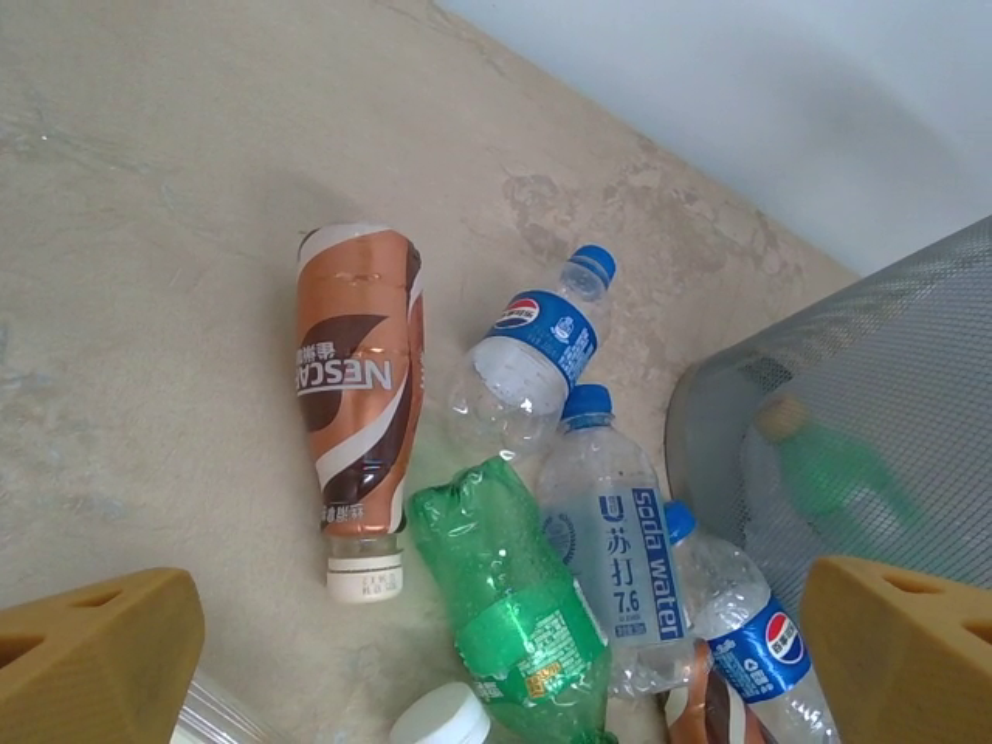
Operator: Suppose the orange-brown labelled bottle near (360, 321) and the green bottle near (529, 639) trade spots. Would the orange-brown labelled bottle near (360, 321) then be the one farther left in the image?
Robot: no
Operator: Which appears later when sweeping across the photo from right to left, the green bottle near (529, 639) or the orange-brown labelled bottle near (360, 321)?
Robot: the orange-brown labelled bottle
